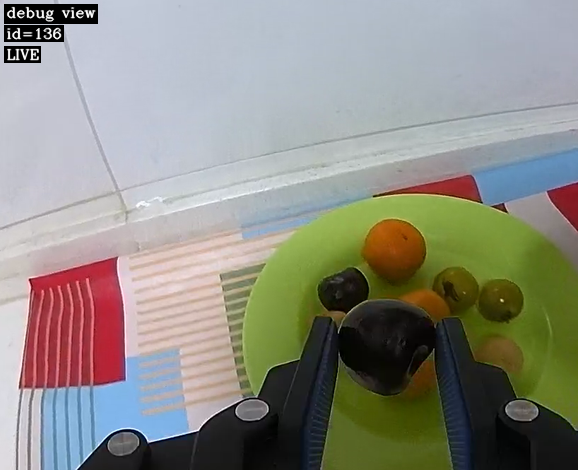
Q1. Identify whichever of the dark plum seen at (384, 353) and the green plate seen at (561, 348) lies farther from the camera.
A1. the green plate

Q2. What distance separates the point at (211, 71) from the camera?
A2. 26.1 centimetres

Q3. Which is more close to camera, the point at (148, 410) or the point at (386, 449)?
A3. the point at (386, 449)

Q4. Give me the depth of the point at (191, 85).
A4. 26.5 centimetres

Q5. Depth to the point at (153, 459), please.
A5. 7.4 centimetres

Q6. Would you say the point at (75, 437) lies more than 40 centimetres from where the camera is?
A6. no

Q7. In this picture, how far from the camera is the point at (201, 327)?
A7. 28.5 centimetres

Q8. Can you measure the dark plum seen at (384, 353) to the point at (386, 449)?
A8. 11.8 centimetres

